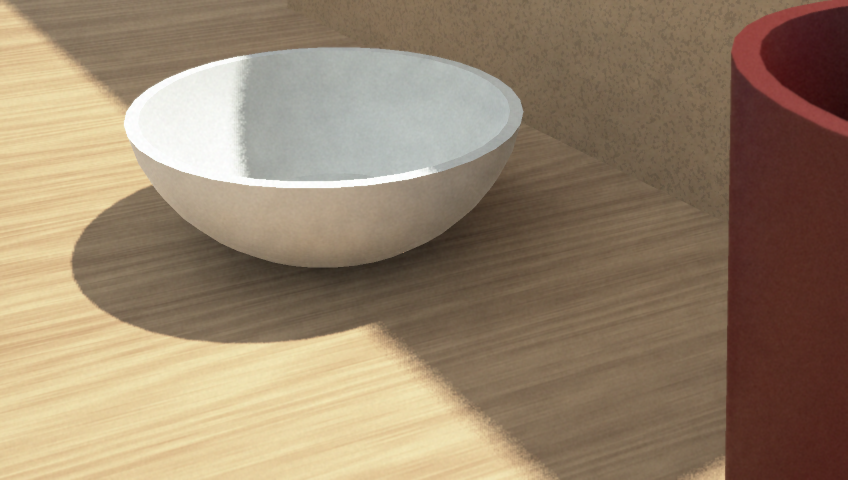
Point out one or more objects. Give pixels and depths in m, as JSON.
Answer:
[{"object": "bowl", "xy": [325, 140], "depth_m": 0.269}]

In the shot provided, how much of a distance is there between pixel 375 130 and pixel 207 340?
0.088 meters

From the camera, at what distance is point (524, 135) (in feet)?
0.983

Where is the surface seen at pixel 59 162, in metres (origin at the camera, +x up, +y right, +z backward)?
(0.022, -0.101, -0.281)

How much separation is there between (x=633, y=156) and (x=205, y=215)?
0.121 meters

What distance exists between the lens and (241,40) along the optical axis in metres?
0.384

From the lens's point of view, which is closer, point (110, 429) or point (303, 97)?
point (110, 429)

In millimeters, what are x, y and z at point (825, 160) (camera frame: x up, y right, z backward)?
(7, 37, -93)

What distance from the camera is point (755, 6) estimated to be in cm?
22.6

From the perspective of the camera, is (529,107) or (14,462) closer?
(14,462)

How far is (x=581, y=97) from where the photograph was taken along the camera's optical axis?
0.928 feet

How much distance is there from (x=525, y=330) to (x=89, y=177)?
13.4 cm

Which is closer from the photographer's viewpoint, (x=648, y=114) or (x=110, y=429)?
(x=110, y=429)

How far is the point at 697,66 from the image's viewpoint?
244 mm

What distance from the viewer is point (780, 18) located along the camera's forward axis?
4.87 inches

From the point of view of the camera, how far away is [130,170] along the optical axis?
0.276 m

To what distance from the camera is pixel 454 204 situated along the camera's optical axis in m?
0.210

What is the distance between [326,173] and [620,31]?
0.085 metres
